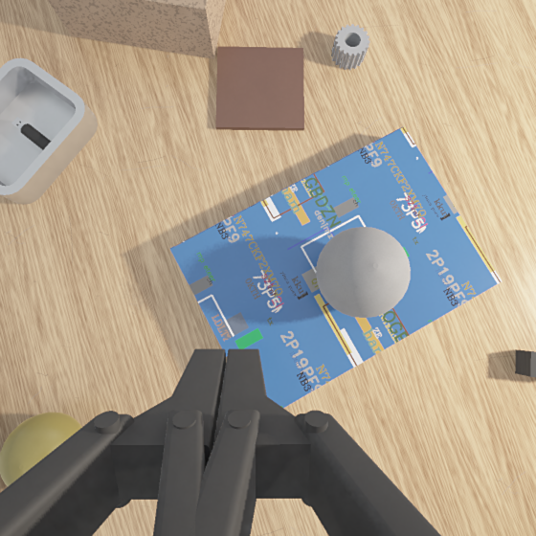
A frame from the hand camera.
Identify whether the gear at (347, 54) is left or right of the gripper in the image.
Right!

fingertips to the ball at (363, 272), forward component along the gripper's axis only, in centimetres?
13.8 cm.

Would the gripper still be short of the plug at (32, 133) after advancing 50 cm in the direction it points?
nope

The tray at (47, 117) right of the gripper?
nope

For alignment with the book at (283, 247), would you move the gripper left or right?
Right, judging by the image.

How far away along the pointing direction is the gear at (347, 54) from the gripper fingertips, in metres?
0.302 m forward.

